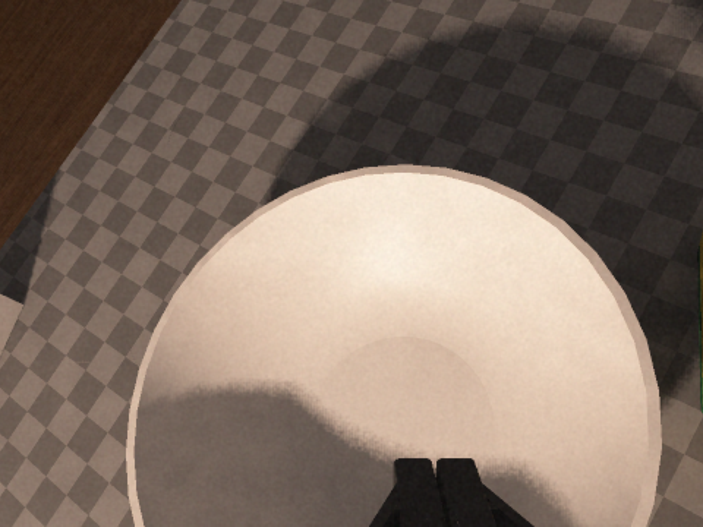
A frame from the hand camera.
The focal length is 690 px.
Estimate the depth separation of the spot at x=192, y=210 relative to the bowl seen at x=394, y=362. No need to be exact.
64 millimetres behind.
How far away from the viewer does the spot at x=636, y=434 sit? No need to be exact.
Close to 181 millimetres.
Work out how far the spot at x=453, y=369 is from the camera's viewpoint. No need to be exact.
Close to 240 millimetres.
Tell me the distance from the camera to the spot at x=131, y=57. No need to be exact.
The depth is 1495 millimetres.
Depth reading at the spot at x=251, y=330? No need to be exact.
Approximately 253 millimetres.
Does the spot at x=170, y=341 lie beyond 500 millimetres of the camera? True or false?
false
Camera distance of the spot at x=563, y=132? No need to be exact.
I'd estimate 267 millimetres.
